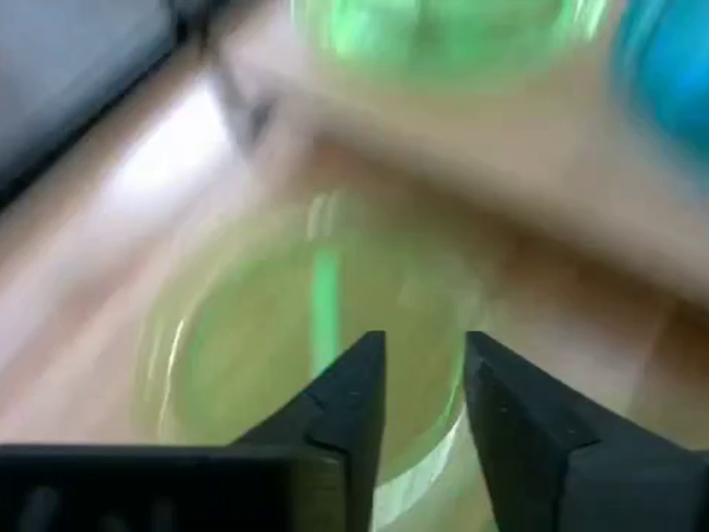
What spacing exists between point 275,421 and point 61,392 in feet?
0.682

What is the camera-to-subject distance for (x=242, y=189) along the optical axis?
26.7cm

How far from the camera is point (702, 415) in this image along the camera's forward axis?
17.6cm

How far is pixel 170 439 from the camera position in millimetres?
208

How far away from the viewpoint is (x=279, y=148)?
277 mm

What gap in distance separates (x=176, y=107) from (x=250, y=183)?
0.086m

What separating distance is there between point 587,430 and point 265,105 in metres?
0.218

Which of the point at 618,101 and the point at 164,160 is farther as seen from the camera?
the point at 164,160

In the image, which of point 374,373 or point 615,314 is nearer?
point 374,373

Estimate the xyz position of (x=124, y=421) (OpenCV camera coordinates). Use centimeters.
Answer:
(-10.1, 6.9, 21.6)

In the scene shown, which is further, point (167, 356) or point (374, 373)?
point (167, 356)

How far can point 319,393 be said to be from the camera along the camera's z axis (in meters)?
0.074

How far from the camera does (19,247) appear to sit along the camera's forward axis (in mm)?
273

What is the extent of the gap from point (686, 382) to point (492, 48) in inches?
6.75

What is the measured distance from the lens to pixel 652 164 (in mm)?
182

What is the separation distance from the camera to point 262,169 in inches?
10.70

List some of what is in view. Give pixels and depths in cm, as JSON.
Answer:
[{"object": "yellow-green plate", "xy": [282, 355], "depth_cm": 21.8}]

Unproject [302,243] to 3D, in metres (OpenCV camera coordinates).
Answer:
(-0.026, -0.011, 0.245)
